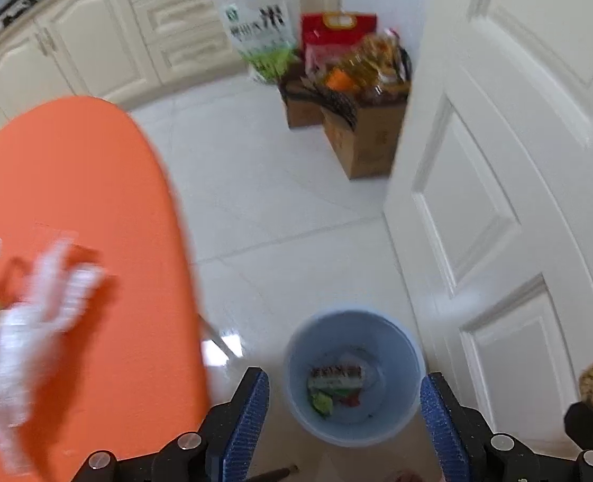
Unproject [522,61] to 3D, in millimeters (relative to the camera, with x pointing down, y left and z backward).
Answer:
(-206, -225, -260)

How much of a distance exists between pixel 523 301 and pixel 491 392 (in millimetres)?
218

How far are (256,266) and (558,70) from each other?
0.826 meters

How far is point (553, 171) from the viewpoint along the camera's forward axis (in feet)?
0.844

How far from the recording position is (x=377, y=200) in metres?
0.992

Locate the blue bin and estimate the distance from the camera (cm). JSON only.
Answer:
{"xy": [397, 346], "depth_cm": 58.0}

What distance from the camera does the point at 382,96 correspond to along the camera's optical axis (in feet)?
2.608

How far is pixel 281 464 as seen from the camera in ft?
2.186

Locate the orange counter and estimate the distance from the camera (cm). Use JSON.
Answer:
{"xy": [77, 178], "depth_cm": 16.6}

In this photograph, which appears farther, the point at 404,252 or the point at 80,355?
the point at 404,252

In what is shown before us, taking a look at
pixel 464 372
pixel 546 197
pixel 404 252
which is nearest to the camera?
pixel 546 197

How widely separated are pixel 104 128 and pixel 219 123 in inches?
44.59

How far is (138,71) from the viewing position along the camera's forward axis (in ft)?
3.998

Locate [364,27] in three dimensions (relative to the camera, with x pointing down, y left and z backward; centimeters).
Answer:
(-68.6, -18.1, -89.1)

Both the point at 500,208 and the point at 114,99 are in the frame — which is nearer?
the point at 500,208

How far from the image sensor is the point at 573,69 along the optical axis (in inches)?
7.75

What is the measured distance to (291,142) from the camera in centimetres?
114.3

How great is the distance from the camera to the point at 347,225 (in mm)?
962
